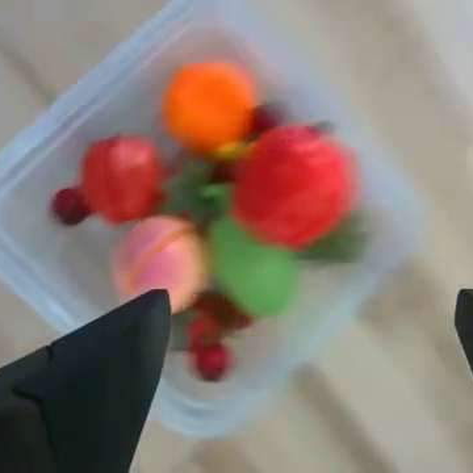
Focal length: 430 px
the red fruit located at (294, 192) vert. offset from the gripper axis, wrist cam	0.6 cm up
lateral correction for the red cherry located at (70, 209)	Left
the produce located at (160, 255) sideways distance from gripper	7.7 cm left
